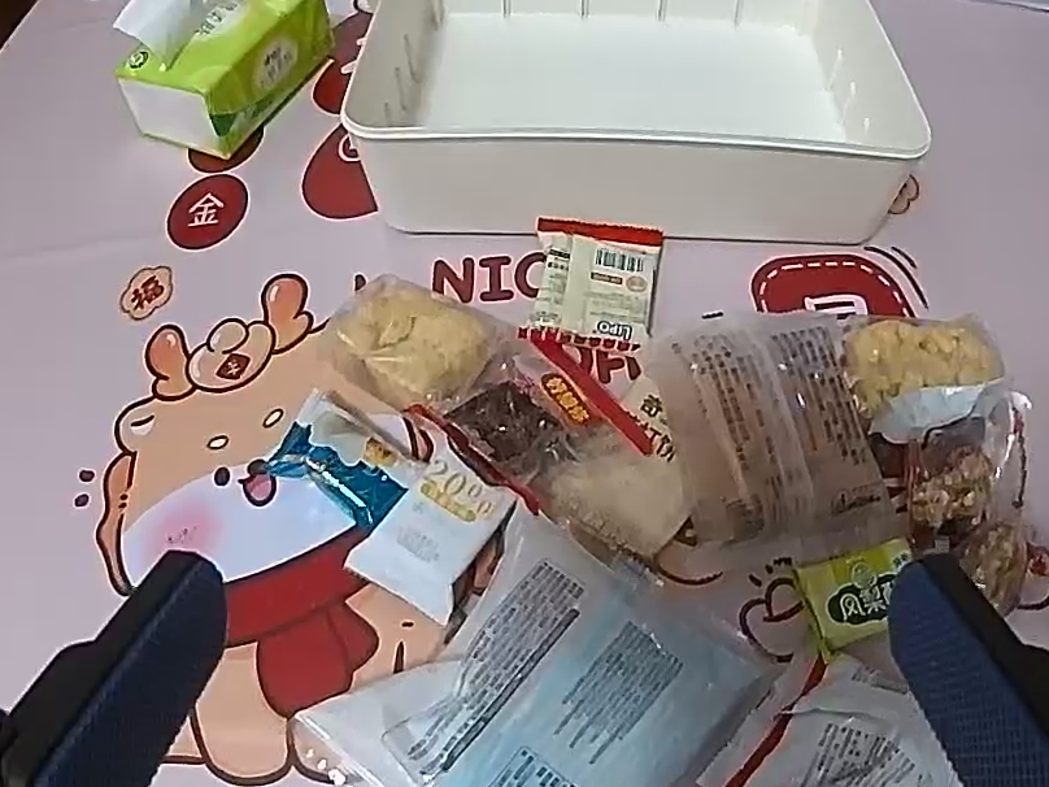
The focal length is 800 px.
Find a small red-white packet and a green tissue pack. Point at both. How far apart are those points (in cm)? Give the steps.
Small red-white packet: at (597, 277), depth ≈ 42.5 cm
Green tissue pack: at (225, 60), depth ≈ 46.5 cm
Difference across the image ≈ 27.7 cm
Depth difference = 46.5 - 42.5 = 4.0 cm
Straight-line distance = sqrt(difference across the image^2 + depth difference^2) = sqrt(27.7^2 + 4.0^2) = 28.0 cm
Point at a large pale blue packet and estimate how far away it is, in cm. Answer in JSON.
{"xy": [556, 735], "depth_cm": 27.8}
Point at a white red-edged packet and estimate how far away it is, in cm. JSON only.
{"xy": [854, 768], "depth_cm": 25.3}
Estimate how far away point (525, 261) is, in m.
0.452
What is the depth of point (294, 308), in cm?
43.3
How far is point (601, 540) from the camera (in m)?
0.343
